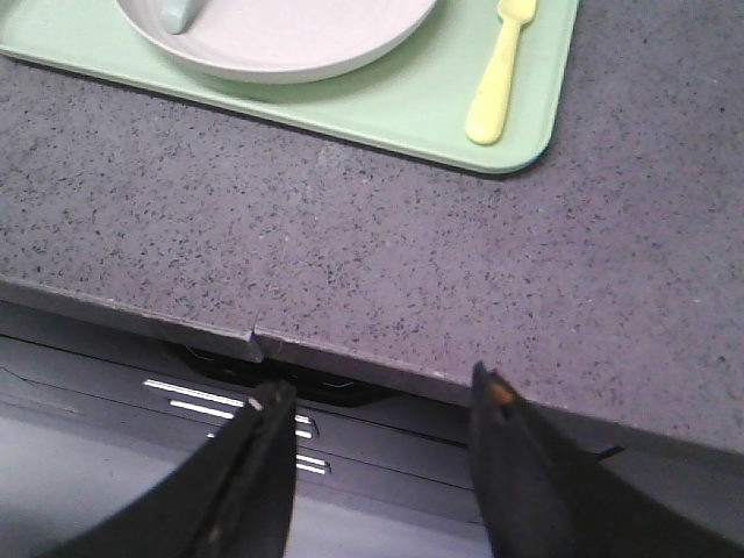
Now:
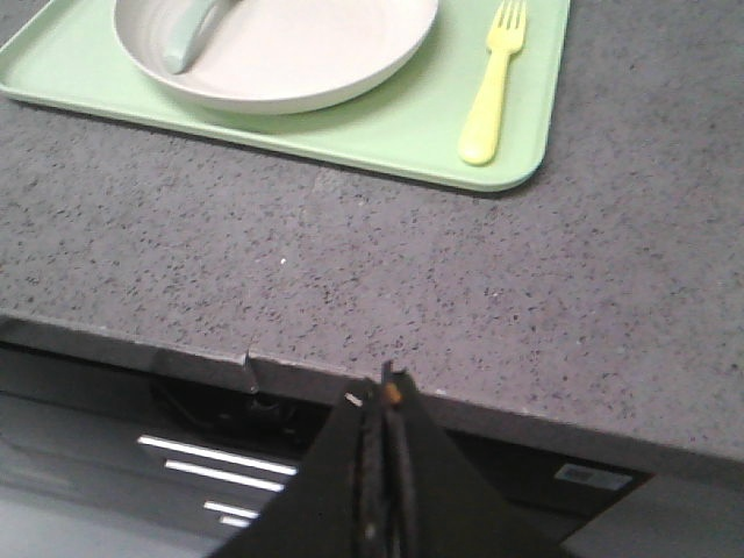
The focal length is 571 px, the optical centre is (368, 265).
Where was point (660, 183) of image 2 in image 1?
[665, 168]
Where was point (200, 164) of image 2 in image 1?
[202, 133]
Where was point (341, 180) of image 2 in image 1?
[345, 155]
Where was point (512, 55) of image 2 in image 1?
[523, 25]
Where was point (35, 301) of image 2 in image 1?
[42, 271]
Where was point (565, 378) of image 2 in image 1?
[558, 365]
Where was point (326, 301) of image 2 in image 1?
[329, 281]
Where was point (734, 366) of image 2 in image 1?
[721, 359]
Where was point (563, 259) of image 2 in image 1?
[564, 246]
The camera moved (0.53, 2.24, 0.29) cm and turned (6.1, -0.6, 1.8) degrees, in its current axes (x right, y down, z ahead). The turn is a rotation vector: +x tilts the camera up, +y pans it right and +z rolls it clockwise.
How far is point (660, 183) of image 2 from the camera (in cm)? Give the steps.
Match in image 1: (665, 168)
Lens distortion: small
Without the rotation = (665, 168) rotated by (-6.1, 0.6, -1.8) degrees = (666, 220)
Shift in y = 220 - 183 = 37 px
Pixels from centre = 220 - 265 = -45 px
Depth = (focal length * move down - pixels from centre * move ahead) / shift = (571 * 2.24 - (-45) * 0.29) / 37 = (1279.04 - (-13.05)) / 37 = 1292.09 / 37 = 34.9 cm
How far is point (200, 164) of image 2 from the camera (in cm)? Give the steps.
Match in image 1: (202, 133)
Lens distortion: small
Without the rotation = (202, 133) rotated by (-6.1, 0.6, -1.8) degrees = (208, 201)
Shift in y = 201 - 164 = 37 px
Pixels from centre = 201 - 265 = -64 px
Depth = (focal length * move down - pixels from centre * move ahead) / shift = (571 * 2.24 - (-64) * 0.29) / 37 = (1279.04 - (-18.56)) / 37 = 1297.6 / 37 = 35.1 cm
